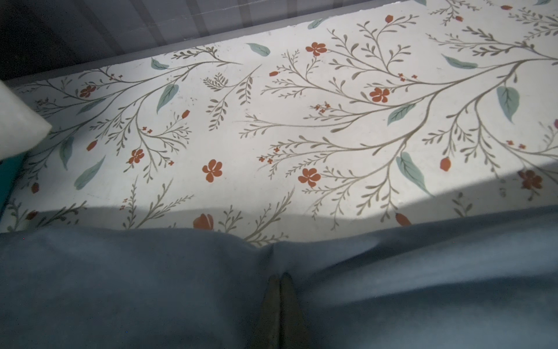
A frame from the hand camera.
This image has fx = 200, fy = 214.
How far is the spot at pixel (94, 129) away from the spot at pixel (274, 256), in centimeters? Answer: 20.1
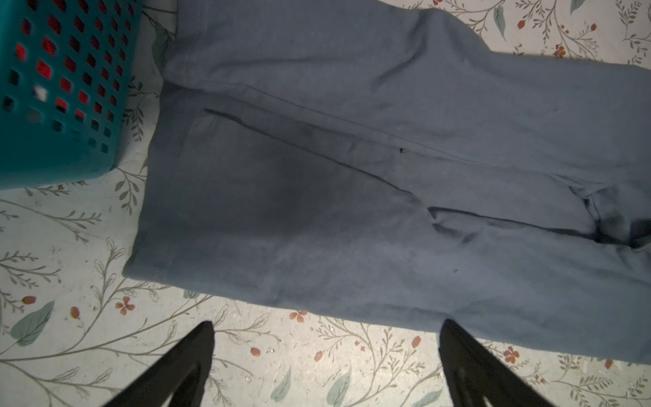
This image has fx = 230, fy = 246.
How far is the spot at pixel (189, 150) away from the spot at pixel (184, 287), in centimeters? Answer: 9.6
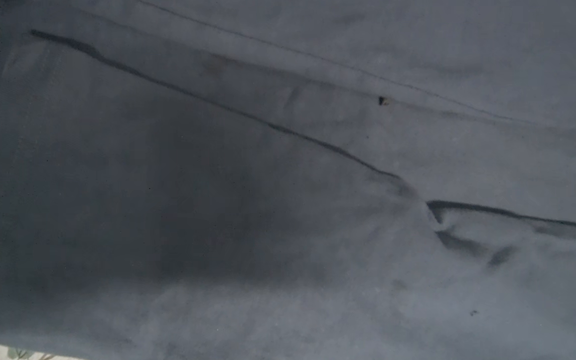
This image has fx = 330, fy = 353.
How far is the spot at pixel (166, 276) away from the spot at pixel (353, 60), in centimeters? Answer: 12.9
